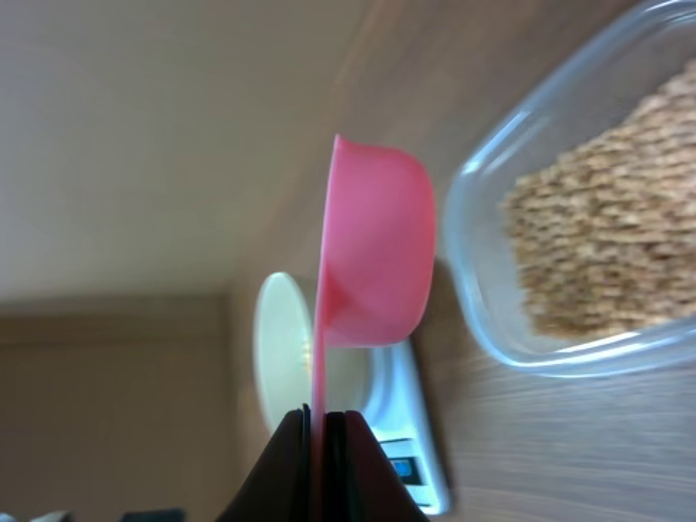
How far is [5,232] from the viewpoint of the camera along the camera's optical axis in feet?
2.540

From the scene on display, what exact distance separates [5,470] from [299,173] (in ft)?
2.995

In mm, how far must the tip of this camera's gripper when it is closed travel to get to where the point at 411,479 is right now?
348

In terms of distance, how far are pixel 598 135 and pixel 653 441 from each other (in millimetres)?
154

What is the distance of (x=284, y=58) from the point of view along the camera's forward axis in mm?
538

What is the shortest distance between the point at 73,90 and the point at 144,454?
847mm

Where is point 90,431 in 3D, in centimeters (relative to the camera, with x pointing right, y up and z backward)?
(-58.5, -38.7, -103.5)

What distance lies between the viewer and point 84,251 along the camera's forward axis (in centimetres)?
88.6

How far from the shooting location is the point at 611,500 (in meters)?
0.260

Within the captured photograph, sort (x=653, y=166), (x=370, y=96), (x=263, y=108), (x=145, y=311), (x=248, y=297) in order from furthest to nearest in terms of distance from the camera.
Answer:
(x=145, y=311), (x=248, y=297), (x=263, y=108), (x=370, y=96), (x=653, y=166)

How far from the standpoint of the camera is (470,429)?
361 millimetres

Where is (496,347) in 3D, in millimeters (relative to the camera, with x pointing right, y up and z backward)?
(73, -42, -234)

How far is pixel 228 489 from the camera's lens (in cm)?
109.0

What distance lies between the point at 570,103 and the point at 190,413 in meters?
1.119

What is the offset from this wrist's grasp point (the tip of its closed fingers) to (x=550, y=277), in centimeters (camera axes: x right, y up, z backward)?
(10.7, 2.6, -14.7)

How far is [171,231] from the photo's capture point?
87.2 cm

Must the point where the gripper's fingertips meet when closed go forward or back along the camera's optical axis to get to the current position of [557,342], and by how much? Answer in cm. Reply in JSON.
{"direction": "forward", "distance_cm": 12.0}

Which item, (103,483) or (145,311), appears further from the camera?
(145,311)

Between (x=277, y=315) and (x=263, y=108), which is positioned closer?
(x=277, y=315)

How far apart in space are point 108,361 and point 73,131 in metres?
0.697

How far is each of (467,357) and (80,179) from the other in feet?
2.010

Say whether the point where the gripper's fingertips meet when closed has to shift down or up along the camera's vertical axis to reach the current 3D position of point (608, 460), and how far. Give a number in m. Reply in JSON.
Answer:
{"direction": "down", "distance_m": 0.074}

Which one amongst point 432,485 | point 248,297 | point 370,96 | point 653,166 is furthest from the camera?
point 248,297

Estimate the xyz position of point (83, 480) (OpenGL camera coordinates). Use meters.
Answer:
(-0.581, -0.482, -0.997)

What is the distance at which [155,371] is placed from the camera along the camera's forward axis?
44.37 inches

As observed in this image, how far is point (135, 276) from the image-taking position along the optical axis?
103.9 centimetres

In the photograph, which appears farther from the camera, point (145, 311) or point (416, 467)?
point (145, 311)
